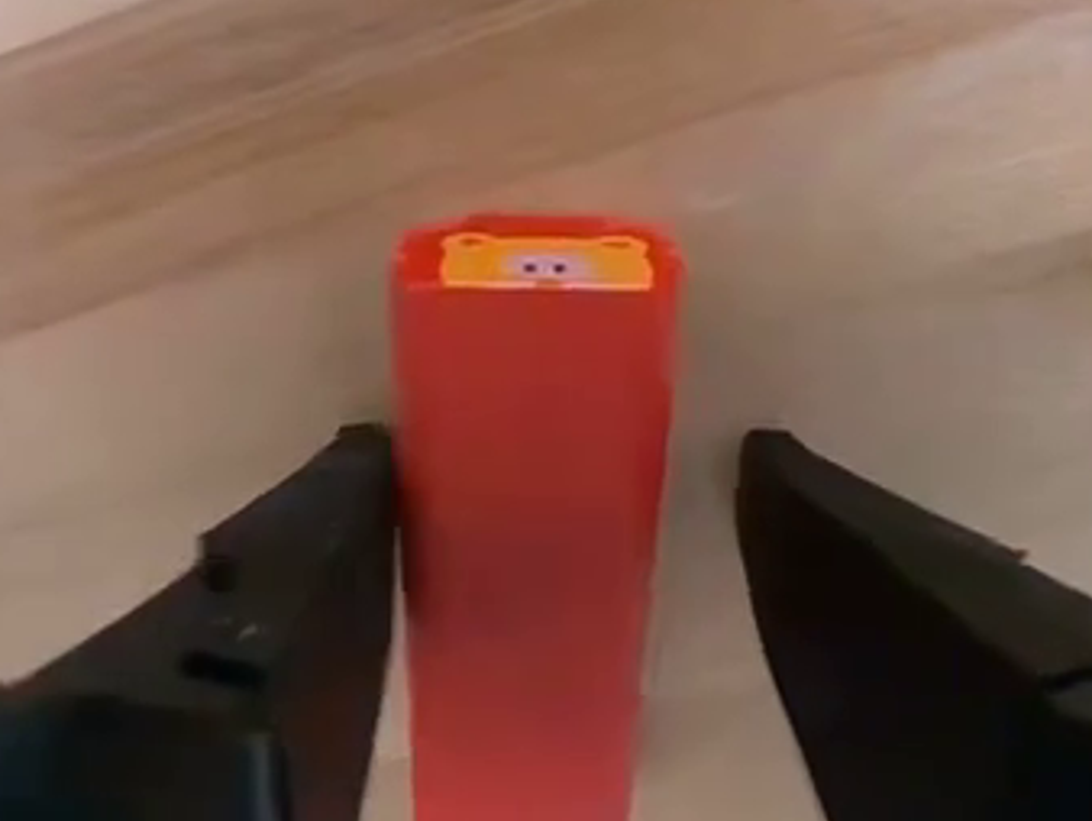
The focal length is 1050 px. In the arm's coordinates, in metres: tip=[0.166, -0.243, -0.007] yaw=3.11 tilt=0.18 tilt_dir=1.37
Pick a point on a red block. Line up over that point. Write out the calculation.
Red block: pixel (537, 295)
Spot straight below the gripper: (574, 487)
Gap right in the image ≈ -0.005 m
Gap up in the image ≈ 0.031 m
Image right, in the arm's axes = (cos(yaw), sin(yaw)) = (cos(3.11), sin(3.11)) = (-1.000, 0.032)
Image up, in the arm's axes = (-sin(yaw), cos(yaw)) = (-0.032, -1.000)
Move = gap right · image right + gap up · image up = -0.005 · (-1.000, 0.032) + 0.031 · (-0.032, -1.000) = (0.004, -0.031) m
New position = tip + move = (0.166, -0.243) + (0.004, -0.031) = (0.170, -0.274) m
Length of the move = √(0.004² + (-0.031)²) = 0.031 m
Already lined up (within 0.02 m)? 0.031 ≥ 0.02, so no
